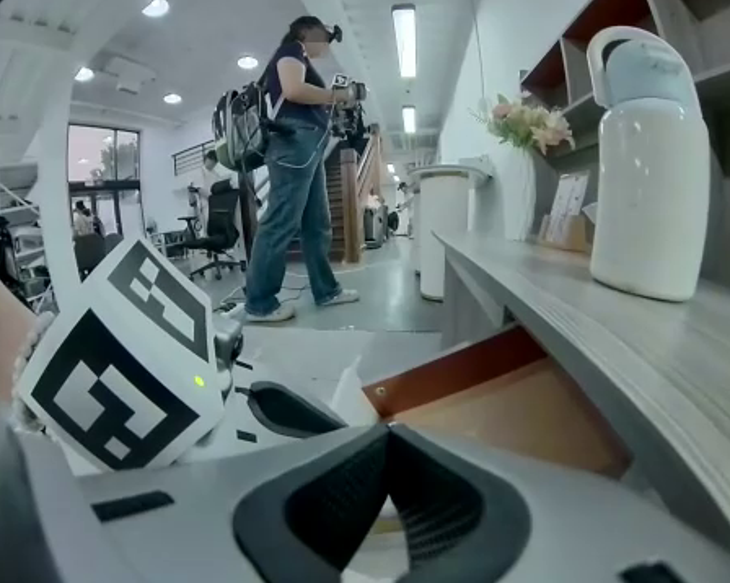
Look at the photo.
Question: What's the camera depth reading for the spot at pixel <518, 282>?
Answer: Roughly 0.14 m.

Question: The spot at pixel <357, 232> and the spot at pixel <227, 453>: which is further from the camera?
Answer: The spot at pixel <357, 232>, I'd say.

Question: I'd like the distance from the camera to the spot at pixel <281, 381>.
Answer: I'd say 0.18 m.

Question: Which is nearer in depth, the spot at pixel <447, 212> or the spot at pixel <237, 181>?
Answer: The spot at pixel <447, 212>, I think.

